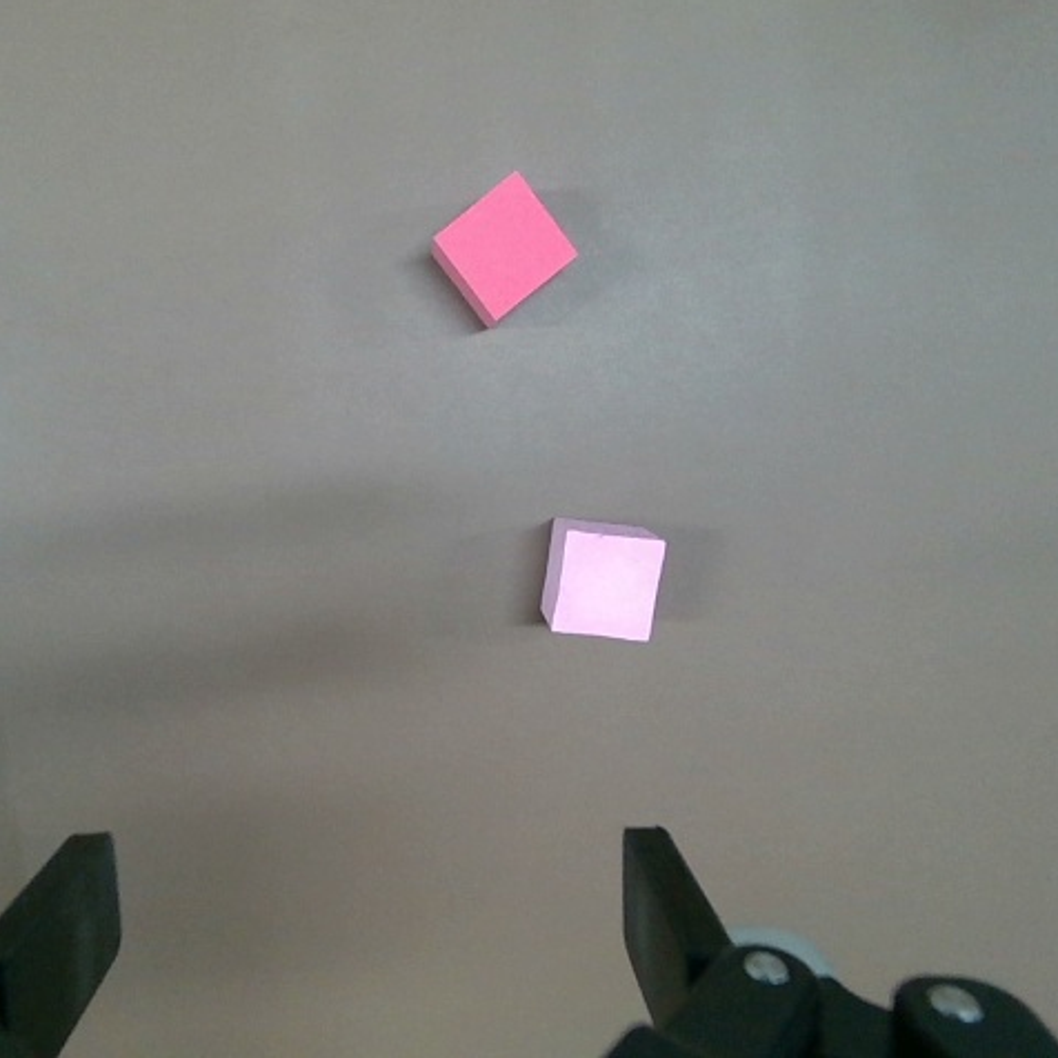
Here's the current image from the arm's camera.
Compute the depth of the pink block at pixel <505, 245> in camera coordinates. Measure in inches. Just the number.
19.0
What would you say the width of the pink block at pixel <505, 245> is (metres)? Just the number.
0.064
